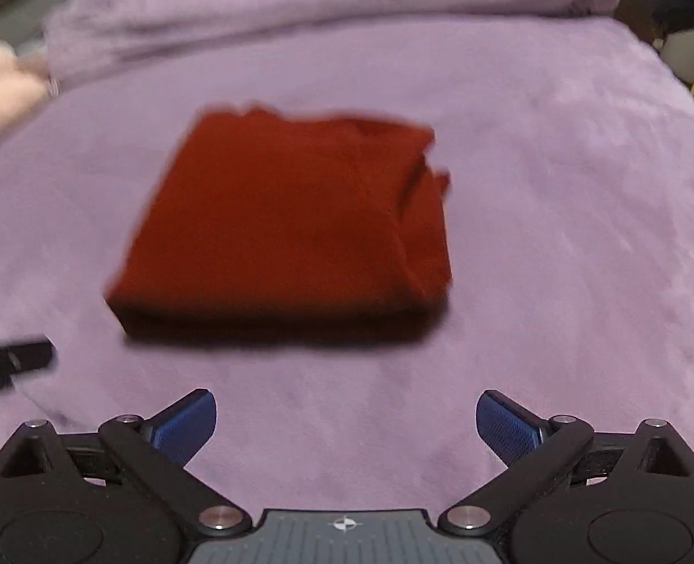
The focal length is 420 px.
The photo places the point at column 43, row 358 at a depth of 0.13 m.
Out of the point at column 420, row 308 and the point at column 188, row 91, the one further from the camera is the point at column 188, row 91.
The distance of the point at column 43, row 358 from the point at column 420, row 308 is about 0.19 m.
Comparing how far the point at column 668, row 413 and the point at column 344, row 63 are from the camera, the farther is the point at column 344, row 63.
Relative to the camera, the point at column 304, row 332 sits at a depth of 0.25 m.
